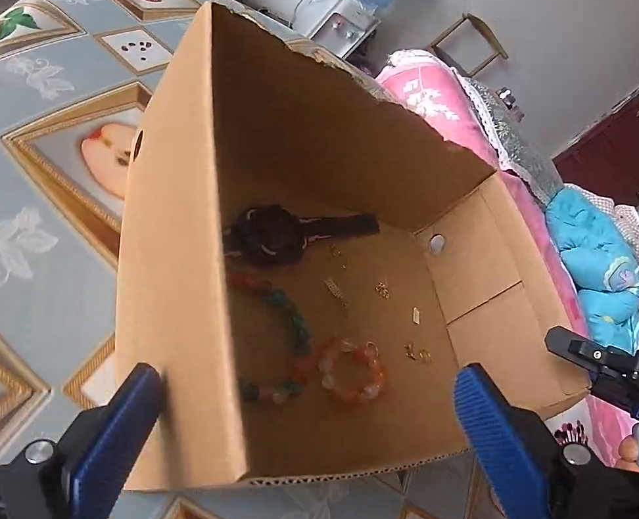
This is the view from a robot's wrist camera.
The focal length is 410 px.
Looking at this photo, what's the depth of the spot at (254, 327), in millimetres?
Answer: 230 mm
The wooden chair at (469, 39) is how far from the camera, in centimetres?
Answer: 197.9 cm
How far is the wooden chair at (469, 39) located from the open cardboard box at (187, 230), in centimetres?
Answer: 243.1 cm
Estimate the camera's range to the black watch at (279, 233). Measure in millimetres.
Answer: 268 mm
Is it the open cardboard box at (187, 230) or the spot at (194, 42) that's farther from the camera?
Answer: the spot at (194, 42)
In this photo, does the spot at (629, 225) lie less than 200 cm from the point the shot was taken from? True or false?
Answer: true
